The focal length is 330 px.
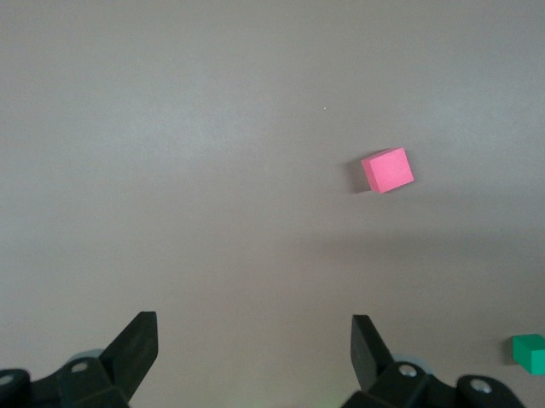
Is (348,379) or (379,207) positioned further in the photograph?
(348,379)

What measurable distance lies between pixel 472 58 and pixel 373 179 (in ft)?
0.904

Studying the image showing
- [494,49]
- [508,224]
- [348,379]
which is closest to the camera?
[494,49]

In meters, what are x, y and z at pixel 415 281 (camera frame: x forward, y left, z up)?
(0.627, -0.275, -0.149)

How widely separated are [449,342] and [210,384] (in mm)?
490

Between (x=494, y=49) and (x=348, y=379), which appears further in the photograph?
(x=348, y=379)

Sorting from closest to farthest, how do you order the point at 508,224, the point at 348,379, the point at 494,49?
the point at 494,49, the point at 508,224, the point at 348,379

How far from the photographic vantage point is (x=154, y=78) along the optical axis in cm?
59.5

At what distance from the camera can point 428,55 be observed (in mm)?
571

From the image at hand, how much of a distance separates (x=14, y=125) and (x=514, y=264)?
3.198 ft

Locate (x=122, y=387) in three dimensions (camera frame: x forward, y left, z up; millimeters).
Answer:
(87, 40, -49)

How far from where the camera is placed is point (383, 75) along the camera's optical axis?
578mm

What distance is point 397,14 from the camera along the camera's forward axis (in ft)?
1.849

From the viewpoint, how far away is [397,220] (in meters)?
0.613

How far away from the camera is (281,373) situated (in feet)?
2.184

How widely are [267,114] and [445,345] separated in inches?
22.31

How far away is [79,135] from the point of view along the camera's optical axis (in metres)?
0.615

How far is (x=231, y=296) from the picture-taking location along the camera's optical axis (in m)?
0.647

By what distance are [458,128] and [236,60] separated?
0.413 meters

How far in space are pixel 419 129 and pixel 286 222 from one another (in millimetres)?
293

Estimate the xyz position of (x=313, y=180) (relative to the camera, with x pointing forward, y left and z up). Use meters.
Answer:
(0.609, -0.075, 0.044)

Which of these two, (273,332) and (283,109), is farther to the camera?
(273,332)

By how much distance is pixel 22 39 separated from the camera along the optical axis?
594 millimetres
